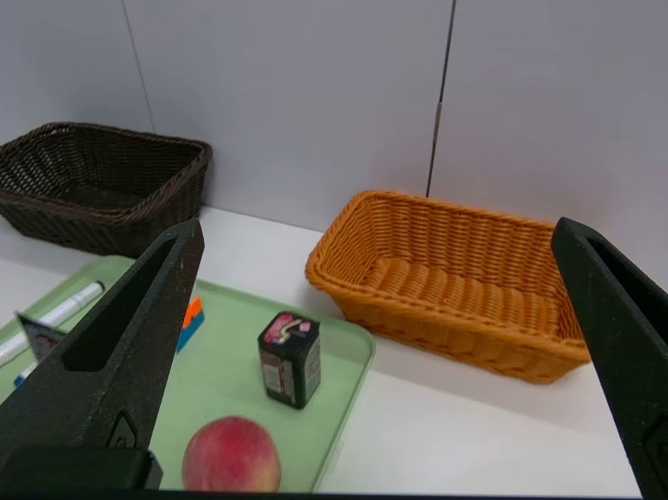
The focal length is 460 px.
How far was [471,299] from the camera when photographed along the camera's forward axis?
1.707 feet

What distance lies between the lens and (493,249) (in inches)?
20.75

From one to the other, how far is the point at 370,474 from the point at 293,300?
222 millimetres

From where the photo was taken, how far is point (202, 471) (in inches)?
12.08

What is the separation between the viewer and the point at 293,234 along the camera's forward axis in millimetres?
648

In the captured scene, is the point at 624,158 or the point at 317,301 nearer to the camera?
the point at 624,158

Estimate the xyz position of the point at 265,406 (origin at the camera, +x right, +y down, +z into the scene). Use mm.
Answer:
(-63, 144, 419)

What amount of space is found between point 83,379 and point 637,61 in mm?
481

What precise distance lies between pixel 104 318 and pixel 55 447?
0.103 ft

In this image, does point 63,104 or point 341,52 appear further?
point 63,104

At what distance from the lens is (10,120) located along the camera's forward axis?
740 mm

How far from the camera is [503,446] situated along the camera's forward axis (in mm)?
390

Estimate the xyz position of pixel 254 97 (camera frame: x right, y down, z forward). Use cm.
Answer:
(-9.7, -18.6, 55.9)

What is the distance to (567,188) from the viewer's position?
0.48 metres

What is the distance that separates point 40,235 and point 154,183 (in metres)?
0.17

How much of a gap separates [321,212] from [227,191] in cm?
14.7

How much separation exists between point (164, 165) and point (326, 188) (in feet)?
0.80

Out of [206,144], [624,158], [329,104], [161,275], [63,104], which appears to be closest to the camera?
[161,275]

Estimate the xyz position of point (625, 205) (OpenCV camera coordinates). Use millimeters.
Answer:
(304, -46, 473)

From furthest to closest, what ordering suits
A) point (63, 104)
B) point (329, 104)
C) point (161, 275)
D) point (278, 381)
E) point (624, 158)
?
point (63, 104) > point (329, 104) > point (624, 158) > point (278, 381) > point (161, 275)

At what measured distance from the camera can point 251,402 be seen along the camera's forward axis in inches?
16.66

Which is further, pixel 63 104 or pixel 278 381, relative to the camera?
pixel 63 104

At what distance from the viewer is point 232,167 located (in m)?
0.64
